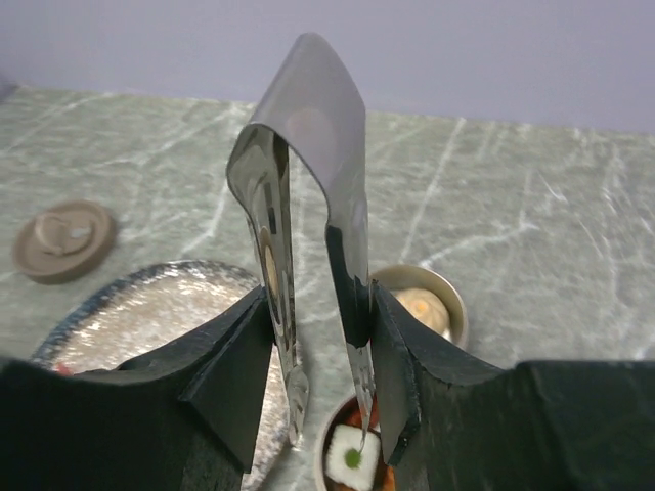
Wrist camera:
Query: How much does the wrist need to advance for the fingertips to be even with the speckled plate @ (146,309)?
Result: ~14.0 cm
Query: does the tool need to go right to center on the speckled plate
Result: no
